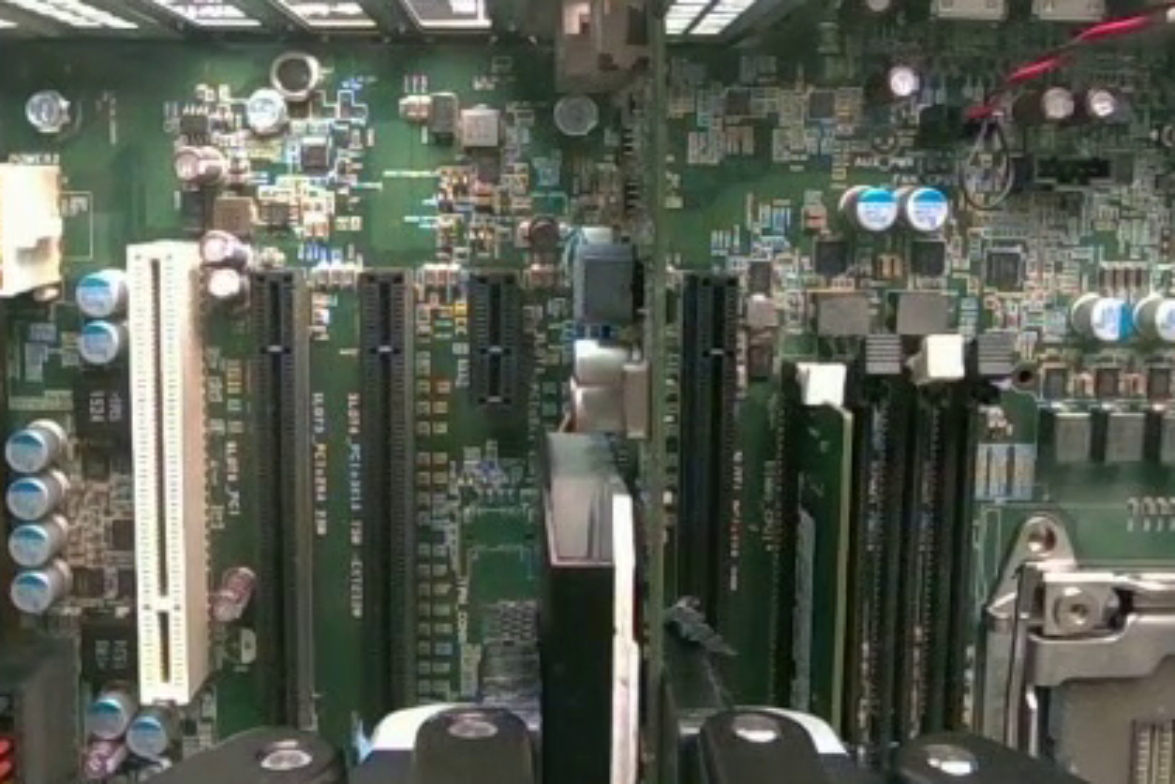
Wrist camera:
the white connector strip at (164, 268) long side (m): 0.086
the white connector strip at (164, 268) est. width (m): 0.013
the white connector strip at (164, 268) depth (from camera) (m): 0.200
